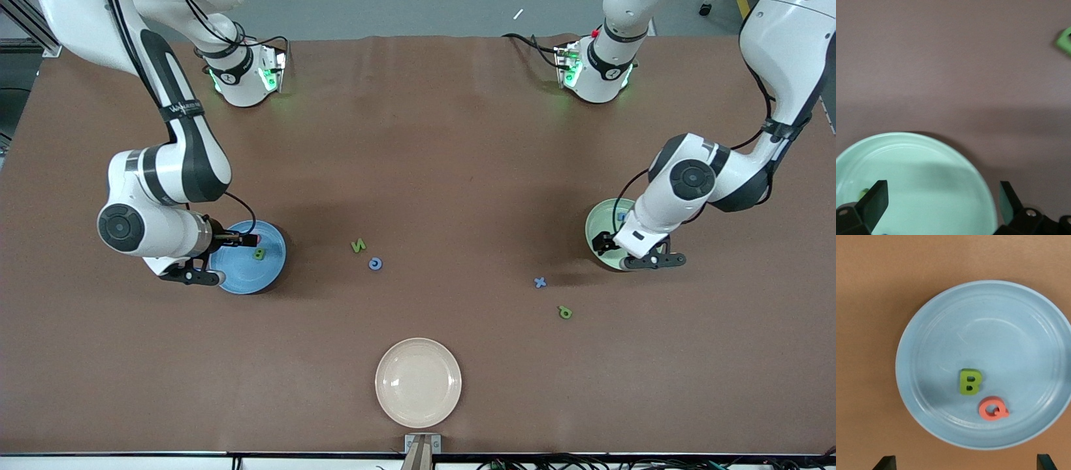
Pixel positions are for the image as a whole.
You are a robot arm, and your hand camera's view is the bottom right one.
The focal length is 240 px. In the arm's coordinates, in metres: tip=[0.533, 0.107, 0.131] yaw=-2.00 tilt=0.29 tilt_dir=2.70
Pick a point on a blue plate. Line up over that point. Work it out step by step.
Blue plate: at (1030, 334)
Going straight down, the gripper lands at: (971, 384)
Error right in the image ≈ 0.065 m
Error up in the image ≈ 0.055 m
Image right, in the arm's axes = (cos(yaw), sin(yaw)) = (cos(-2.00), sin(-2.00)) = (-0.416, -0.909)
Image up, in the arm's axes = (-sin(yaw), cos(yaw)) = (0.909, -0.416)
Move = error right × image right + error up × image up = 0.065 × (-0.416, -0.909) + 0.055 × (0.909, -0.416) = (0.023, -0.082) m
Goal = tip + move = (0.533, 0.107) + (0.023, -0.082) = (0.556, 0.025) m
Distance to move = √(0.023² + (-0.082)²) = 0.085 m
Lined up already (within 0.02 m)? 0.085 ≥ 0.02, so no
